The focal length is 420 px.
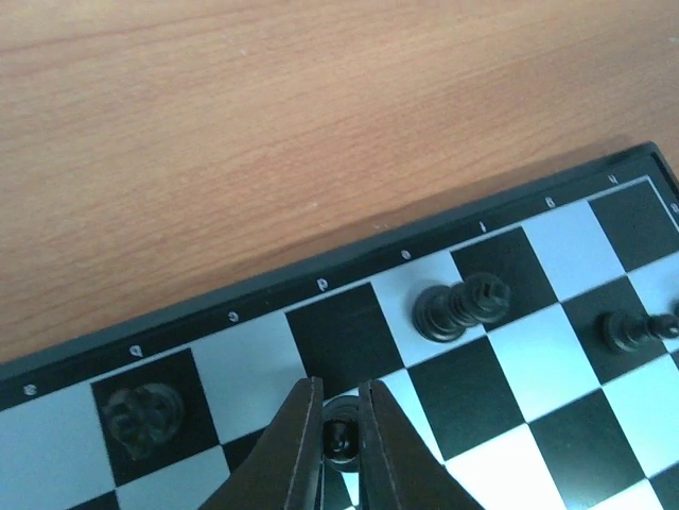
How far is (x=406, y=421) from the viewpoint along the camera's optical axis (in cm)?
7.2

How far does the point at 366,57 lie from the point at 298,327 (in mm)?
128

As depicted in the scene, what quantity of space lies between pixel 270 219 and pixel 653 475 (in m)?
0.161

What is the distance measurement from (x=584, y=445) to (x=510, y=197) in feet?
0.297

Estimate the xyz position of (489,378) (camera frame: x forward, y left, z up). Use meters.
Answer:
(0.140, -0.052, -0.042)

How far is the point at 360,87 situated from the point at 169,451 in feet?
0.522

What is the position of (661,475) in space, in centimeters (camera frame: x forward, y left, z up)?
(13.8, -10.9, -7.4)

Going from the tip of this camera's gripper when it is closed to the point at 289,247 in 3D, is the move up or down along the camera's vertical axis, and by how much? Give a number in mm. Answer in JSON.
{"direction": "up", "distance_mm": 38}

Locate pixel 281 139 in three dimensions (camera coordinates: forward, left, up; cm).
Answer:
(17.4, 2.3, 4.9)

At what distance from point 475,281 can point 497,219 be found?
0.058 m

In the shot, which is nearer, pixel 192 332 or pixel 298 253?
pixel 192 332

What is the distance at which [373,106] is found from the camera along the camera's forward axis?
0.601ft

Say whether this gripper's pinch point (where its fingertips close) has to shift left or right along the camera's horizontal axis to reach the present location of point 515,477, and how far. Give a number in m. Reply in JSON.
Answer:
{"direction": "right", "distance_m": 0.056}

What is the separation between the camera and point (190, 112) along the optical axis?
0.566 ft

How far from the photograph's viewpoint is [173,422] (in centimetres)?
11.9

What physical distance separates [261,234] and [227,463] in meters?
0.081

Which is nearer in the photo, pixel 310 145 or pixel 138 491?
pixel 138 491

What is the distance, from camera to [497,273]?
15.1cm

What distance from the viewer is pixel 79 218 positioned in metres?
0.156

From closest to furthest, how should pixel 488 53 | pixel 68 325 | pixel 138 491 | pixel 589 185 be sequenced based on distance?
1. pixel 138 491
2. pixel 68 325
3. pixel 589 185
4. pixel 488 53

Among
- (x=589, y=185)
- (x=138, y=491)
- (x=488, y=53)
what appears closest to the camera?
(x=138, y=491)

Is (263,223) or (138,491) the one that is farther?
(263,223)

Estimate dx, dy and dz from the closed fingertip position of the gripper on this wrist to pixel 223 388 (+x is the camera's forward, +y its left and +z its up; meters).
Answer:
(0.035, 0.037, -0.007)

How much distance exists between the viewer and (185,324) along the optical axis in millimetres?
134

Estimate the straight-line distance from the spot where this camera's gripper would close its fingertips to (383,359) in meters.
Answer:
0.045

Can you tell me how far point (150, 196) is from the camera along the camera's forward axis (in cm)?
16.1

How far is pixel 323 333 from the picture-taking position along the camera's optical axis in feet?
0.453
